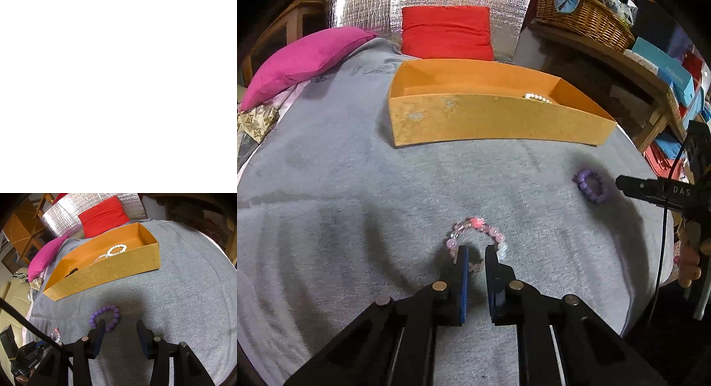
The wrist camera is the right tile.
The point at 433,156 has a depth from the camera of 19.1 cm.
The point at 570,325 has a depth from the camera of 5.2 cm.
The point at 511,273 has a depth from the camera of 9.3 cm.
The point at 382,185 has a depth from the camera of 16.1 cm.
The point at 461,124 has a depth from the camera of 18.9 cm.
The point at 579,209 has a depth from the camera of 17.9 cm.
